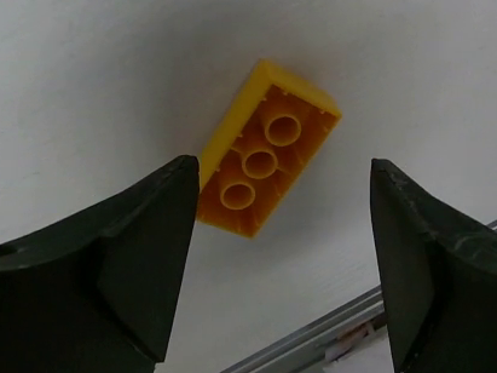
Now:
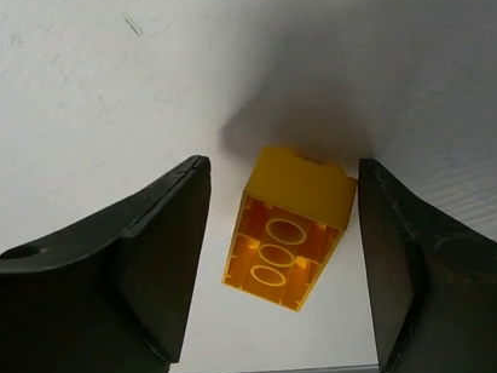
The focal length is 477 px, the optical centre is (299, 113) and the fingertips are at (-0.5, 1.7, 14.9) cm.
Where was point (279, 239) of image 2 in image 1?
[273, 140]
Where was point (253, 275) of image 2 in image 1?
[221, 199]
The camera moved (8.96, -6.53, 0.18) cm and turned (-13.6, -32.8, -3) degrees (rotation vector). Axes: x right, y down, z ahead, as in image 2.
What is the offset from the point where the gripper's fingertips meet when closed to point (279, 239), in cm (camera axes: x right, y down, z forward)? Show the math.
In image 1: (273, 140)
Lens distortion: small
Without the rotation = (273, 140) rotated by (13.6, 32.8, 3) degrees = (576, 24)
Shift in x = 576 - 279 = 297 px
Pixels from centre = 576 - 299 = 277 px
Depth = (focal length * move right - pixels from centre * move ahead) / shift = (477 * 8.96 - 277 * 0.18) / 297 = (4273.92 - 49.86) / 297 = 4224.06 / 297 = 14.2 cm
Right of the camera = (x - centre x) * depth / focal length = (279 - 299) * 14.2 / 477 = -0.6 cm
Down from the camera = (y - centre y) * depth / focal length = (239 - 113) * 14.2 / 477 = 3.8 cm
Offset = (right, down, depth) - fingertips = (-0.6, 3.8, 14.2) - (-0.5, 1.7, 14.9) = (-0.1, 2.1, -0.7) cm
Between the fingers? yes
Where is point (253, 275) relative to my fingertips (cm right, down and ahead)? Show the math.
In image 1: (221, 199)
Lens distortion: small
Without the rotation = (221, 199) rotated by (13.6, 32.8, 3) degrees = (505, 87)
Shift in x = 505 - 253 = 252 px
Pixels from centre = 505 - 299 = 206 px
Depth = (focal length * move right - pixels from centre * move ahead) / shift = (477 * 8.96 - 206 * 0.18) / 252 = (4273.92 - 37.08) / 252 = 4236.84 / 252 = 16.8 cm
Right of the camera = (x - centre x) * depth / focal length = (253 - 299) * 16.8 / 477 = -1.6 cm
Down from the camera = (y - centre y) * depth / focal length = (275 - 113) * 16.8 / 477 = 5.7 cm
Offset = (right, down, depth) - fingertips = (-1.6, 5.7, 16.8) - (-0.5, 1.7, 14.9) = (-1.1, 4.0, 1.9) cm
Between the fingers? no
